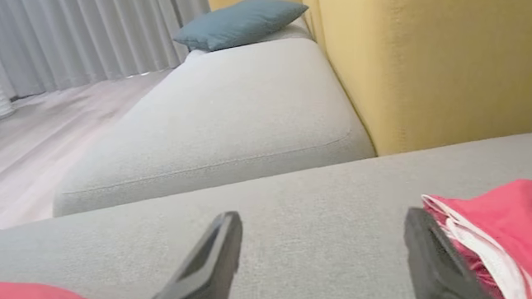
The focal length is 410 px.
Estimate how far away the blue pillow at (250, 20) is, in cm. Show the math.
Real size ≈ 53.8 cm
Edge pixels: (184, 44), (299, 3)
Size in the image = √((299 - 184)² + (44 - 3)²) = 122 px
Depth = focal length · real size / size in the image = 410 · 53.8 / 122 = 180.8 cm
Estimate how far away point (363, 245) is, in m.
0.327
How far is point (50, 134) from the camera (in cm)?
239.0
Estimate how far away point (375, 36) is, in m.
0.588
